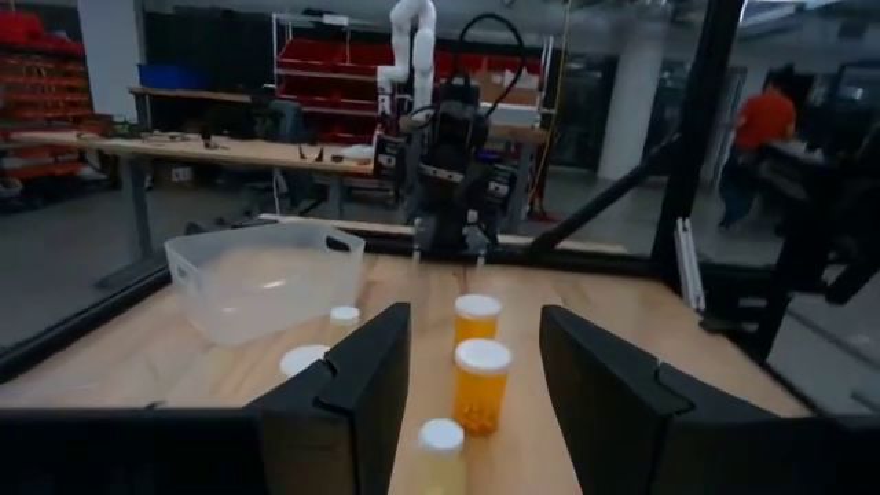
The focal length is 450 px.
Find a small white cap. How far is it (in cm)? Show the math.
Position in the image: (477, 307)
Edge pixels: (455, 307), (501, 307)
Size in pixels = 501 - 455 = 46 px
True size ≈ 4.5 cm
Distance = focal length * true size / size in pixels = 450 * 4.5 / 46 = 44.0 cm
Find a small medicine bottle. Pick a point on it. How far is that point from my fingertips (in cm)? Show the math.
Where the fingertips would meet: pixel (484, 330), depth ≈ 11.0 cm
Small medicine bottle: pixel (442, 435), depth ≈ 26.9 cm
Ahead = object depth - fingertip depth = 26.9 - 11.0 = 15.9 cm
Right of the fingertips ≈ -1.1 cm
Down from the fingertips ≈ 9.2 cm
Distance = sqrt(ahead^2 + right^2 + down^2) = sqrt(15.9^2 + (-1.1)^2 + 9.2^2) = 18.4 cm
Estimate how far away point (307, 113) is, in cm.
371.9
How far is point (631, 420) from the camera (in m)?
0.065
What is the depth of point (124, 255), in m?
2.693
